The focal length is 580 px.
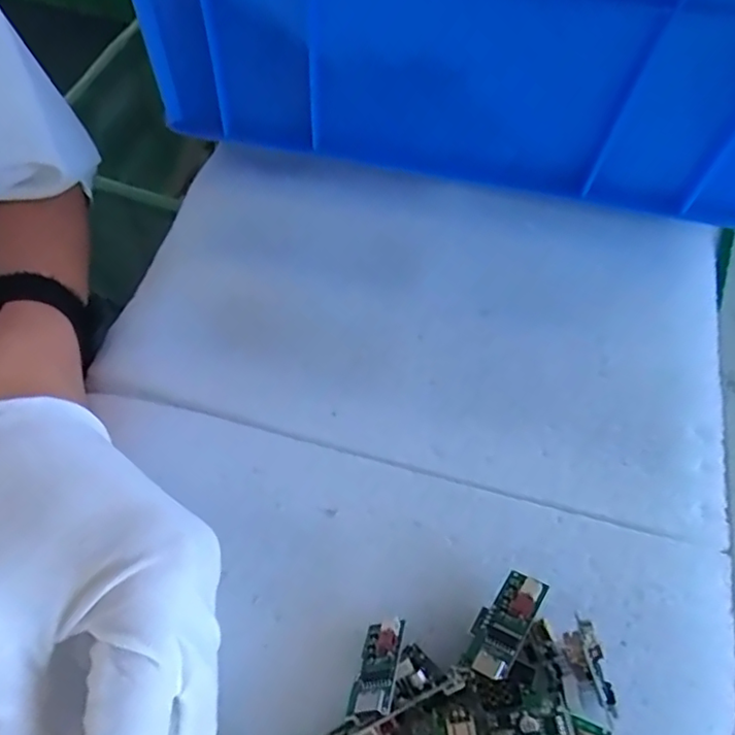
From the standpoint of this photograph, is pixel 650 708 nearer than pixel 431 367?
Yes

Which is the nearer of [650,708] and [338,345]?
[650,708]

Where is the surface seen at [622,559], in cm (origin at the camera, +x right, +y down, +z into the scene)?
(9.6, 7.2, 22.1)

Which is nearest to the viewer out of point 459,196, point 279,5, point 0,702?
point 0,702

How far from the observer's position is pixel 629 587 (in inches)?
8.52

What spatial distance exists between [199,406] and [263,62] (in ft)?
0.572

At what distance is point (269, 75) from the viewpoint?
11.51 inches

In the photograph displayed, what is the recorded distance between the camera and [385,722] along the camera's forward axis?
0.175m

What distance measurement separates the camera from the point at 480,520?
0.743 ft

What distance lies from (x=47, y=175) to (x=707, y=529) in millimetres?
325

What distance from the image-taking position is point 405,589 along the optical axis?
0.214 m

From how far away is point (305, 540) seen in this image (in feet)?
0.720

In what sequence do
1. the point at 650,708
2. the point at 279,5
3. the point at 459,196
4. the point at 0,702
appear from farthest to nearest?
the point at 459,196 → the point at 279,5 → the point at 650,708 → the point at 0,702

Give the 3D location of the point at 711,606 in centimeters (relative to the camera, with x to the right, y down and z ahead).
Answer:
(12.6, 8.8, 21.6)

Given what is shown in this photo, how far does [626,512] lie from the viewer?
0.231 metres

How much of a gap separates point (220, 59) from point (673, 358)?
26.2cm

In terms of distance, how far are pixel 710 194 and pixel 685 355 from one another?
0.089 meters

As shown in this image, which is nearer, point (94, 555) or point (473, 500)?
point (94, 555)

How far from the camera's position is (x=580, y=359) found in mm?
271

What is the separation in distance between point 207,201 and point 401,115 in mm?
112

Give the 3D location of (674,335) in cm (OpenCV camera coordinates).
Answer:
(14.4, -1.5, 27.8)

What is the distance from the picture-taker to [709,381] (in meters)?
0.263

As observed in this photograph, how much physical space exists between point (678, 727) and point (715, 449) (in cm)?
10.8
